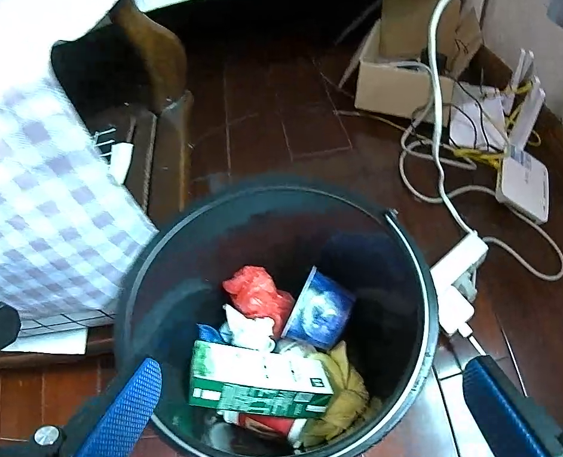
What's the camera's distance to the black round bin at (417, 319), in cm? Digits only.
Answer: 24.4
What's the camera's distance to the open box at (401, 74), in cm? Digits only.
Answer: 64.2
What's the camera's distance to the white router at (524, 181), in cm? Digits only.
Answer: 54.3
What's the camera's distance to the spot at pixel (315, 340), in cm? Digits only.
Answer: 35.4
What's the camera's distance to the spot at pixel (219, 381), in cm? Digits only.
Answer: 28.6
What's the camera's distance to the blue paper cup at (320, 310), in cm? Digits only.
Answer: 34.6
